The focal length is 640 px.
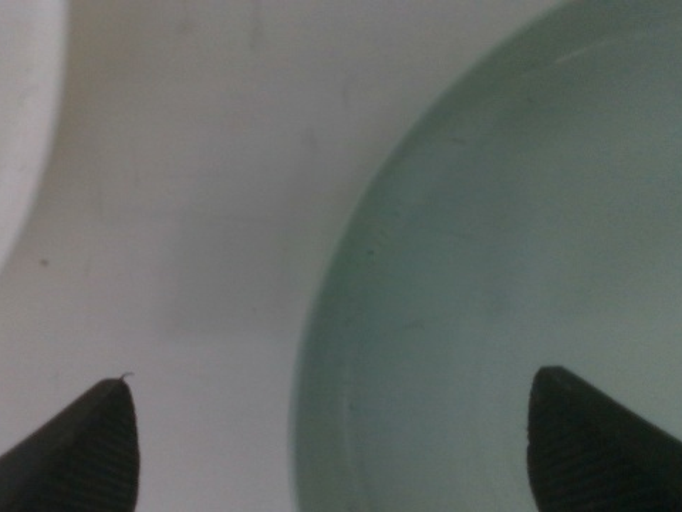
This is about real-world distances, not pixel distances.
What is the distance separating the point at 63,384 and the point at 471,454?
0.310 ft

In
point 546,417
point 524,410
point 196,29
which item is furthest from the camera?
point 524,410

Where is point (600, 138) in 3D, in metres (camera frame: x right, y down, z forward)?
(0.057, -0.026, 0.146)

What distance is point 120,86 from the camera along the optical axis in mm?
132

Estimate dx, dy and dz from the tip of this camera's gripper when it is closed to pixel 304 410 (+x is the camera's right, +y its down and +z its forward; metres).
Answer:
(-0.007, 0.004, 0.028)

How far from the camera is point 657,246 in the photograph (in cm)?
15.1

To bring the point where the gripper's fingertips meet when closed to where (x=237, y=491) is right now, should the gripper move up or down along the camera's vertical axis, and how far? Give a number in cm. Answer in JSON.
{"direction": "down", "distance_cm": 2.3}

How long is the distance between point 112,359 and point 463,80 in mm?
98

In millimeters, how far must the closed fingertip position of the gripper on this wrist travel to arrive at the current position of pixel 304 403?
28

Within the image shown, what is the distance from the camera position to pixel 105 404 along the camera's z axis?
0.10 metres

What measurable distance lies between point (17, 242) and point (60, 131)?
0.03m

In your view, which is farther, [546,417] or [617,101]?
[617,101]

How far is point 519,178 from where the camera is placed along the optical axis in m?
0.15

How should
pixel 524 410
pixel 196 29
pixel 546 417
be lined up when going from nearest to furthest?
pixel 546 417
pixel 196 29
pixel 524 410

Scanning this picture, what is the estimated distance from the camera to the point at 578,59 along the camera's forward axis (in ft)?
0.47

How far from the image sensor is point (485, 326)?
14.9cm

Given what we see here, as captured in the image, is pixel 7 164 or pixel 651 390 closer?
pixel 7 164

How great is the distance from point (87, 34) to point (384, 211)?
72 mm

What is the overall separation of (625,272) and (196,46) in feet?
0.35

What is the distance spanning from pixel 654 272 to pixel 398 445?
7.1 centimetres

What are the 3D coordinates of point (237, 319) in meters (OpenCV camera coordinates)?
(-0.023, 0.014, 0.142)

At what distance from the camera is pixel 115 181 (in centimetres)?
13.5

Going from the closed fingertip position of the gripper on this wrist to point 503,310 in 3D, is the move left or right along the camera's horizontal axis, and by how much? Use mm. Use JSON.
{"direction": "right", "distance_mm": 39}

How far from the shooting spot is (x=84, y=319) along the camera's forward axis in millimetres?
138

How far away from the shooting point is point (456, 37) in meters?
0.14

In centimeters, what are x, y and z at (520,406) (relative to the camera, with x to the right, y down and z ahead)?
(4.2, 3.5, 15.3)

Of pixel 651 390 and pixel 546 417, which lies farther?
pixel 651 390
